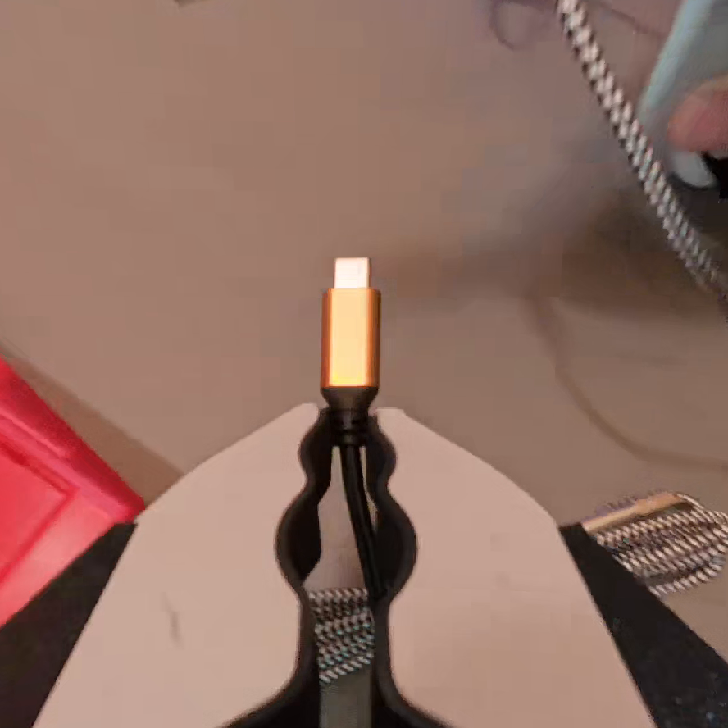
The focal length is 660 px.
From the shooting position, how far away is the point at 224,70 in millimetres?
264

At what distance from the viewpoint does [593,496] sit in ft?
0.667

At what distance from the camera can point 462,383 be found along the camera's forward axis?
217mm

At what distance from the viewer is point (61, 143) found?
0.808ft

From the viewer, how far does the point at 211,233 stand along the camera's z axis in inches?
9.25

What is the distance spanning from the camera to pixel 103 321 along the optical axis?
8.62 inches

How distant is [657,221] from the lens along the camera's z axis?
0.808 feet

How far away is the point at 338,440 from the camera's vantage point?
0.448 ft

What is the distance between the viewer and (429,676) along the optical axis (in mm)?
68
